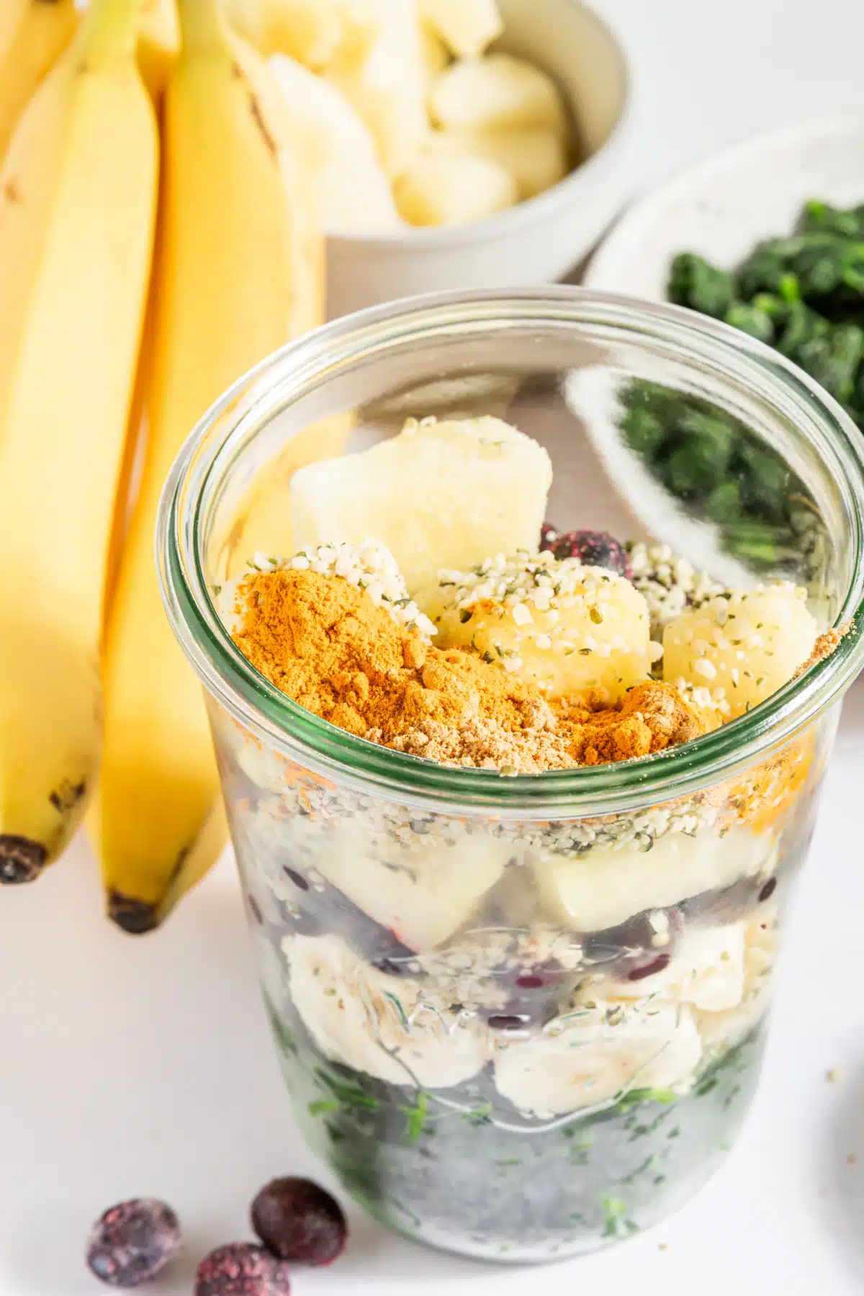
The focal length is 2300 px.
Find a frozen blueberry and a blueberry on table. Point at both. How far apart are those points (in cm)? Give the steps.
Frozen blueberry: at (132, 1242), depth ≈ 34.3 cm
Blueberry on table: at (299, 1221), depth ≈ 34.4 cm
Difference across the image ≈ 2.5 cm
Depth difference = 34.4 − 34.3 = 0.1 cm
Distance = √(difference across the image² + depth difference²) = √(2.5² + 0.1²) = 2.5 cm
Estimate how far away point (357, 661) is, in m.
0.291
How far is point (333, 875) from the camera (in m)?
0.290
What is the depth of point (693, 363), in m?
0.329
